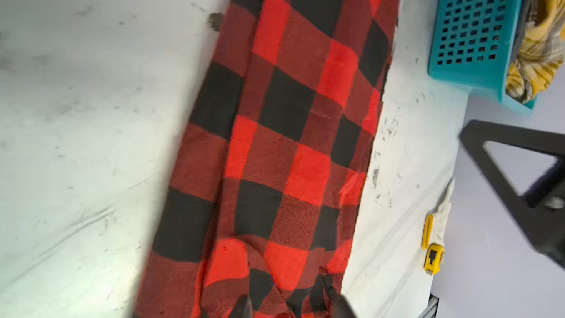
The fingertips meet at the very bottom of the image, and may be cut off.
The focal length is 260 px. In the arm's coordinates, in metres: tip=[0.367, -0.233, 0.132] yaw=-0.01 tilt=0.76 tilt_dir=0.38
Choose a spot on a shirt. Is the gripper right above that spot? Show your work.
Shirt: pixel (291, 135)
Where the gripper would land: (186, 220)
Offset right in the picture ≈ 0.079 m
Offset up in the picture ≈ 0.048 m
Picture right, in the arm's axes = (cos(yaw), sin(yaw)) = (cos(-0.01), sin(-0.01)) = (1.000, -0.010)
Picture up, in the arm's axes = (-sin(yaw), cos(yaw)) = (0.010, 1.000)
Move = offset right * picture right + offset up * picture up = 0.079 * (1.000, -0.010) + 0.048 * (0.010, 1.000) = (0.079, 0.047) m
Goal = tip + move = (0.367, -0.233) + (0.079, 0.047) = (0.446, -0.186) m
Distance to move = sqrt(0.079^2 + 0.047^2) = 0.092 m
Lined up (within 0.02 m)? 0.092 >= 0.02, so no
